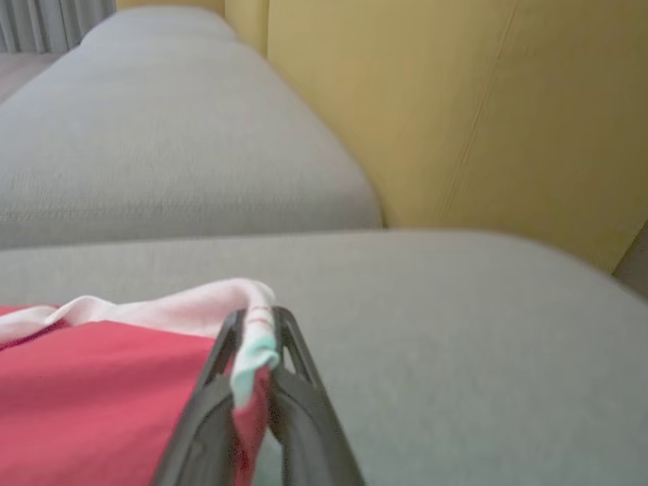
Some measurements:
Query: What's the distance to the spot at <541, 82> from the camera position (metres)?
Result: approx. 0.426 metres
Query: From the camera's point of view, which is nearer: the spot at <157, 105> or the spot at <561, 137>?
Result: the spot at <561, 137>
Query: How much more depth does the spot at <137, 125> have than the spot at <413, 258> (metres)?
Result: approx. 0.195 metres
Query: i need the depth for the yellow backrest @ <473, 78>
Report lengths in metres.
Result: approx. 0.438 metres
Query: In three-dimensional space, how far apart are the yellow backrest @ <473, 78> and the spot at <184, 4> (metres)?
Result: approx. 2.300 metres
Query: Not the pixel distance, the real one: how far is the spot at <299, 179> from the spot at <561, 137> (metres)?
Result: approx. 0.263 metres
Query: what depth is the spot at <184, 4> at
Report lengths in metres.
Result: approx. 2.247 metres
